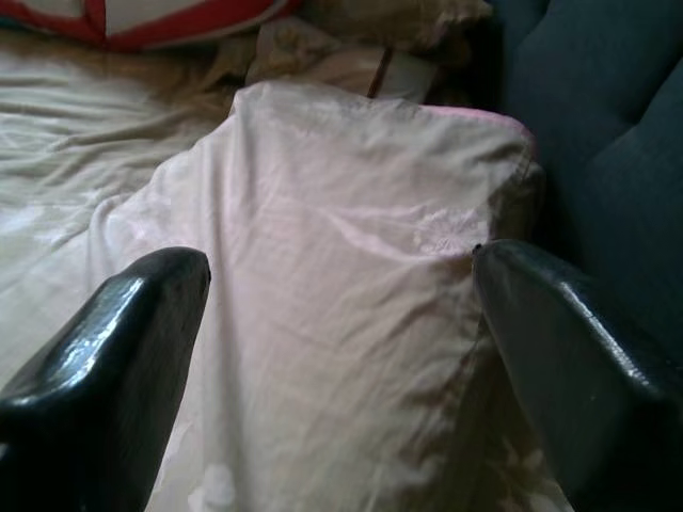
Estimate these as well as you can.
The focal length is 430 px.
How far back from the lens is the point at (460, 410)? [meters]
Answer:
Depth: 0.272 m.
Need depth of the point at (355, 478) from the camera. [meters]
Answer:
It's roughly 0.226 m from the lens.
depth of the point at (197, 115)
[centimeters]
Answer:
Close to 67.4 cm.
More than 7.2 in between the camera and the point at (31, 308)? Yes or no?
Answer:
Yes.
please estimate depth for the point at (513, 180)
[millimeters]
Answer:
That's 404 mm.
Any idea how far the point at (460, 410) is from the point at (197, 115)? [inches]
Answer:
I'd say 23.4 in.
